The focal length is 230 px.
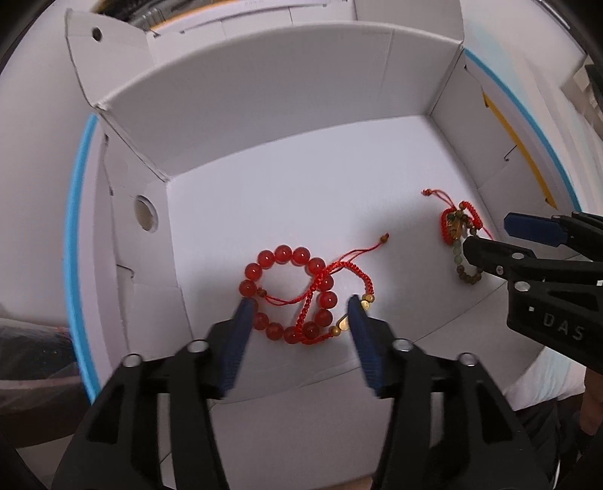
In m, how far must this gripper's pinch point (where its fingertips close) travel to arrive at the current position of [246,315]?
0.04

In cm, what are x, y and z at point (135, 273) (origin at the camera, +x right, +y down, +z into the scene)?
(-10.8, 1.7, 12.4)

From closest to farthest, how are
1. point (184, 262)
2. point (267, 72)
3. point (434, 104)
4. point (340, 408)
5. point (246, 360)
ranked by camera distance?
point (340, 408) < point (267, 72) < point (246, 360) < point (184, 262) < point (434, 104)

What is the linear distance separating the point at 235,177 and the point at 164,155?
7.3cm

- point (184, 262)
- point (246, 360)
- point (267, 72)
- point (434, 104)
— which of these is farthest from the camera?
point (434, 104)

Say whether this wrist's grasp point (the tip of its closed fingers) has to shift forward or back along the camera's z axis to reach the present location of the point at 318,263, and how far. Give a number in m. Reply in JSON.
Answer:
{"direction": "forward", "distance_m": 0.045}

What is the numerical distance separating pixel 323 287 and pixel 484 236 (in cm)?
17.9

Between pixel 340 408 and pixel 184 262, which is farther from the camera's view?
pixel 184 262

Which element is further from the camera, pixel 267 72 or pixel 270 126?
pixel 270 126

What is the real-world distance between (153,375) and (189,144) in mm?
186

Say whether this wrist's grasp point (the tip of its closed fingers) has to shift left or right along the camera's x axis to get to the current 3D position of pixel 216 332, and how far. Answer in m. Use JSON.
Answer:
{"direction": "left", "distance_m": 0.034}

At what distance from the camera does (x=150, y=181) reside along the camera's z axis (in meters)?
0.17

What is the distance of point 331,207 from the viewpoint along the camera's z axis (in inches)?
7.68

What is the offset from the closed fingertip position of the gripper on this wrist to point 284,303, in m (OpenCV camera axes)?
(-0.011, 0.008, 0.042)

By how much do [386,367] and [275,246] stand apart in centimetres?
13.6

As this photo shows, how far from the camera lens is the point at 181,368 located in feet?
0.21

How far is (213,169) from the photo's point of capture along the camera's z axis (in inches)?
8.18

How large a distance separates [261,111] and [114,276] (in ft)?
0.56

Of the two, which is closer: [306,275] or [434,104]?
[306,275]

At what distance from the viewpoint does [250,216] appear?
0.20 m

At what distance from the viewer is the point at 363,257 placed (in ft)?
0.60

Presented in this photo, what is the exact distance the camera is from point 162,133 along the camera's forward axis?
0.498 feet

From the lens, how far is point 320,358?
0.17 metres

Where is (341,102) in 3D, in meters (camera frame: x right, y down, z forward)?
(0.040, -0.139, 0.188)

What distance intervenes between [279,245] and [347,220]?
6.1 cm

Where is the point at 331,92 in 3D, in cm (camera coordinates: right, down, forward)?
(3.0, -14.0, 17.3)

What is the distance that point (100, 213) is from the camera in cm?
9.8
